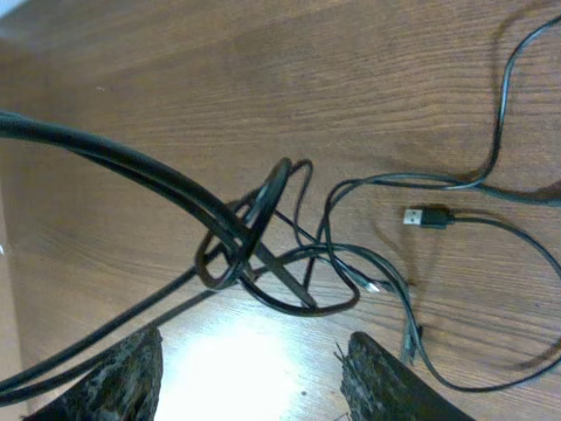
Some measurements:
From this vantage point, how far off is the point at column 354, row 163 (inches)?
Maybe 12.5 in.
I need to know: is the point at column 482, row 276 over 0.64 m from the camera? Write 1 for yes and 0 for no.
0
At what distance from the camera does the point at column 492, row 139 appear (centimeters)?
Its depth is about 26.4 cm.
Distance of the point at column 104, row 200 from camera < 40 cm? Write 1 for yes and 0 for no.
0
